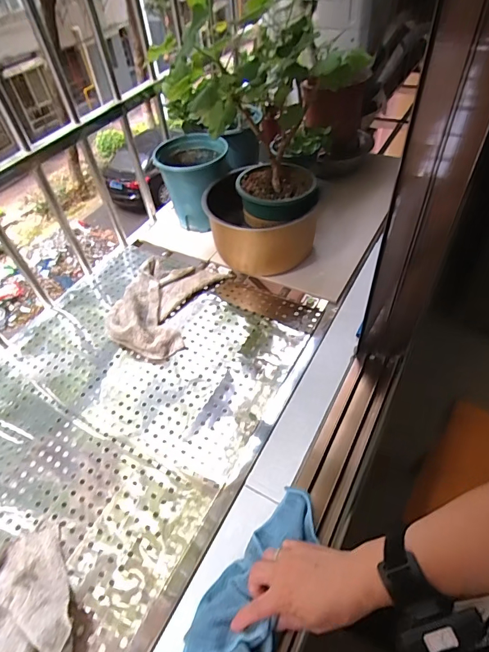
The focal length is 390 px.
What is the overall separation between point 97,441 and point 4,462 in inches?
5.72

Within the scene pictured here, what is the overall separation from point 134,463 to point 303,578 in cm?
29.0

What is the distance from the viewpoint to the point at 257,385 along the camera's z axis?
647 mm

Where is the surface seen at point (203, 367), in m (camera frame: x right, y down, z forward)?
(-0.072, 0.074, 0.679)

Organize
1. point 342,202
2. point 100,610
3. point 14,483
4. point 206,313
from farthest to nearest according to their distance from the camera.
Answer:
point 342,202 → point 206,313 → point 14,483 → point 100,610

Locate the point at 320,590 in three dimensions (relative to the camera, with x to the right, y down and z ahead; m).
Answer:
(0.073, 0.257, 0.374)

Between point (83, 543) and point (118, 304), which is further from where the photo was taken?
point (118, 304)

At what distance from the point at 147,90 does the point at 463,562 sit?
0.94m

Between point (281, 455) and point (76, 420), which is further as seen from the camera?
point (76, 420)

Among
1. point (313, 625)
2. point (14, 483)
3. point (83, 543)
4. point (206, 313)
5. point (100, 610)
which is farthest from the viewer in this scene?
point (206, 313)

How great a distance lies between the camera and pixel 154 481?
0.55 m

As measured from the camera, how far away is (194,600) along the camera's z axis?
459 mm

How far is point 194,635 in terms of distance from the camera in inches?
16.18

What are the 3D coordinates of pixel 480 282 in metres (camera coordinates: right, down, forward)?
(0.920, -0.170, 1.504)

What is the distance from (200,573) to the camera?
1.572ft

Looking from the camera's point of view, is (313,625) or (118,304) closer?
(313,625)

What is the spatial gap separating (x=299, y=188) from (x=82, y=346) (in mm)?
514

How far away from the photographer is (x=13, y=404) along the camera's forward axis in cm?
66.0

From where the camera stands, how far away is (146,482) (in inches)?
21.81

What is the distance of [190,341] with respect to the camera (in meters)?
0.71

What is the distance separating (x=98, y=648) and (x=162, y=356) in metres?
0.40

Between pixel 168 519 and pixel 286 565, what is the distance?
0.597 feet

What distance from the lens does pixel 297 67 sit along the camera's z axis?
67.2cm
